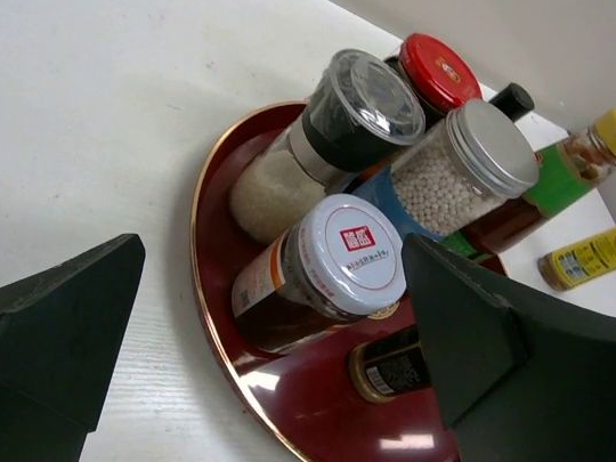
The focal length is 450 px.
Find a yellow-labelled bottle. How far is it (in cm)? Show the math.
Position in the image: (601, 251)
Endpoints: (592, 236), (607, 273)
Apparent size = √((607 − 592)² + (273 − 236)²) = 40 px
Actual size ≈ 3.9 cm
Depth = focal length × actual size / apparent size = 450 × 3.9 / 40 = 43.9 cm
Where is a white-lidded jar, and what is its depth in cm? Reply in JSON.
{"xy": [349, 256], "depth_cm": 21.2}
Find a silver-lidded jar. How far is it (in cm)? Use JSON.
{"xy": [483, 148], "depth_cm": 22.2}
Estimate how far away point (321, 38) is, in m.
0.505
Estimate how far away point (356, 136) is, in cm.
21.9
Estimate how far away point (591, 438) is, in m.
0.061
